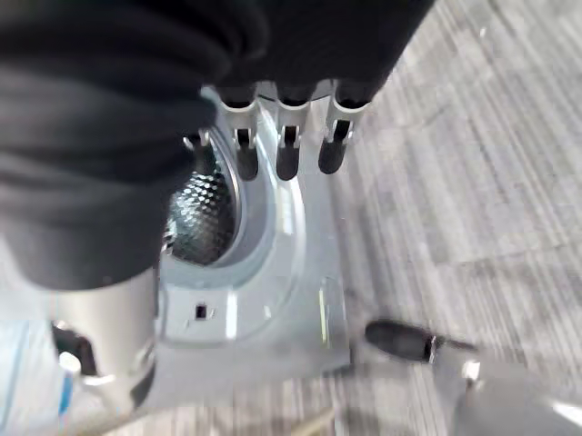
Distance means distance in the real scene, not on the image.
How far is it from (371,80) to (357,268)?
0.579 m

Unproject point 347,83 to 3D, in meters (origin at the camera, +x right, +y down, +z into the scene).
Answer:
(0.022, -0.053, 0.100)

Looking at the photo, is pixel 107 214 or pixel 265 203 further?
pixel 265 203

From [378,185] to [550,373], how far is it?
0.437 m

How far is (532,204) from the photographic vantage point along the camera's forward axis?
50.2 cm

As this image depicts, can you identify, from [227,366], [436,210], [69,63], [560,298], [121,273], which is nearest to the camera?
[69,63]

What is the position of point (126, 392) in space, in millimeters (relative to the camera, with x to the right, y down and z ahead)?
(-43, 44, 78)

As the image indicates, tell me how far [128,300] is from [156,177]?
0.030 m

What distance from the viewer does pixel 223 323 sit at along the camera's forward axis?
0.361 m

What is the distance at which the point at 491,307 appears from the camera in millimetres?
499

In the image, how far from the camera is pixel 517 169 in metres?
0.525

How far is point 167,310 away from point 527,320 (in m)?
0.554

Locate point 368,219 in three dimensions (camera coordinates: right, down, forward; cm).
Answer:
(19.1, -3.4, 64.5)

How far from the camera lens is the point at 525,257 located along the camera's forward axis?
1.611ft

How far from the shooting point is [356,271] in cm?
63.4

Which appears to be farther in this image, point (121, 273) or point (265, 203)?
point (265, 203)

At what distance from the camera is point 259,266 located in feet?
1.456

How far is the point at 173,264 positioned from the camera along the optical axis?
0.343 meters

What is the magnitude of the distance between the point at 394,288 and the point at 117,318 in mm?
590

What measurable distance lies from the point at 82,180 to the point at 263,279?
39.1cm

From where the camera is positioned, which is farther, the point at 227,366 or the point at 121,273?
the point at 227,366

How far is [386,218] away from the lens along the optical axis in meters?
0.625

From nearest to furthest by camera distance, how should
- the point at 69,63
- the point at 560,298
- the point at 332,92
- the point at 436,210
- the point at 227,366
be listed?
the point at 69,63 → the point at 332,92 → the point at 227,366 → the point at 560,298 → the point at 436,210
